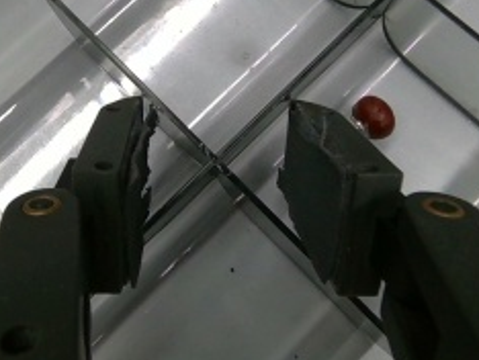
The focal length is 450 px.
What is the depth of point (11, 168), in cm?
11.9
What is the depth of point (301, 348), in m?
0.10
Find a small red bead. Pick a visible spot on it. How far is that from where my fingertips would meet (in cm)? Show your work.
Where the fingertips would meet: pixel (226, 141), depth ~ 11.2 cm
Small red bead: pixel (371, 115), depth ~ 10.6 cm
Ahead = object depth - fingertip depth = 10.6 - 11.2 = -0.6 cm
Right of the fingertips ~ 3.4 cm
Down from the fingertips ~ -0.6 cm
Straight-line distance = sqrt(ahead**2 + right**2 + down**2) = sqrt((-0.6)**2 + 3.4**2 + (-0.6)**2) = 3.5 cm
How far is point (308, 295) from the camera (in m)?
0.11
